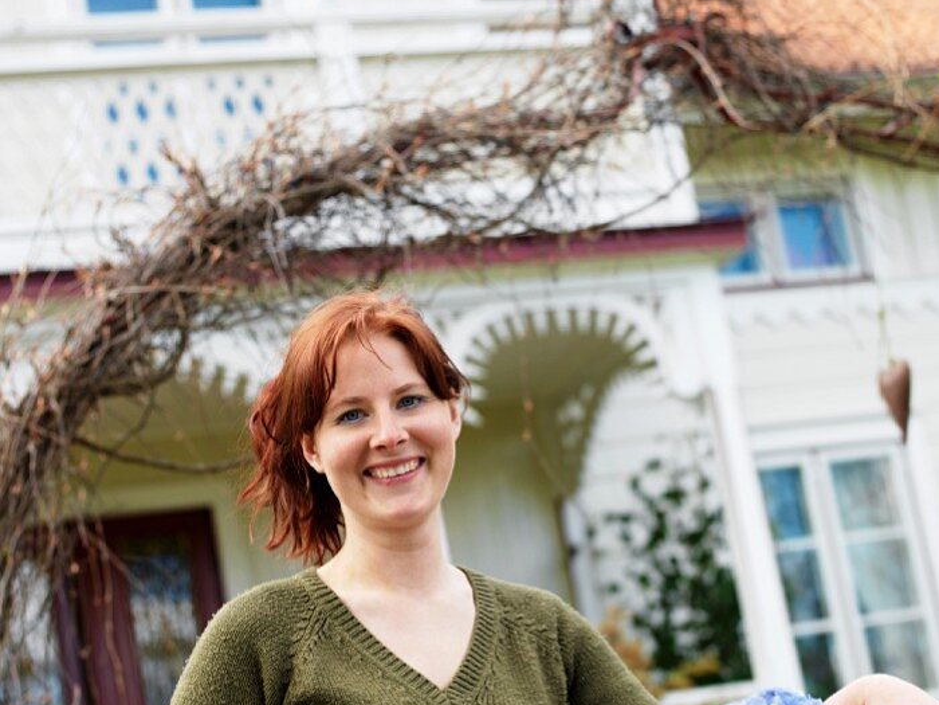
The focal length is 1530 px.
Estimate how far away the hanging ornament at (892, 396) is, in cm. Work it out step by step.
Edge pixels: (902, 360), (902, 441)
Physical size ≈ 32.2 cm
Apparent size = 441 - 360 = 81 px
Distance from the camera = focal length × physical size / apparent size = 1530 × 32.2 / 81 = 608.2 cm
